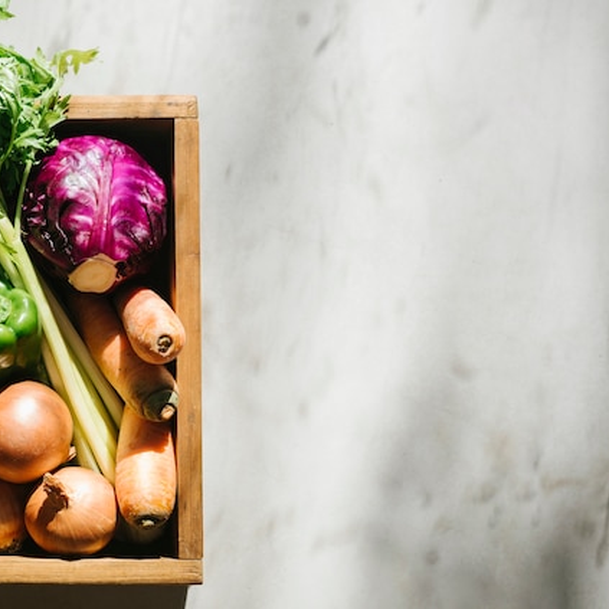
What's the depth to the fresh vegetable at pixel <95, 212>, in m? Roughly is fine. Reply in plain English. Estimated at 1.17 m.
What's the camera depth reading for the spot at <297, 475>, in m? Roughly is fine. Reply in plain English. It's roughly 1.32 m from the lens.
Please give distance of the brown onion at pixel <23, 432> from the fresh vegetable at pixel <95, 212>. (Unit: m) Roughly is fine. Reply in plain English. That's roughly 0.18 m.
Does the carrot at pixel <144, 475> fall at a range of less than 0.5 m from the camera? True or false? false
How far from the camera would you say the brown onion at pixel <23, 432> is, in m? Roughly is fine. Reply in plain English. That's 1.16 m.
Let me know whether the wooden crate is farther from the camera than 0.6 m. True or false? true
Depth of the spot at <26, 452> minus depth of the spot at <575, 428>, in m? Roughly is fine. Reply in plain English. That's about -0.18 m.
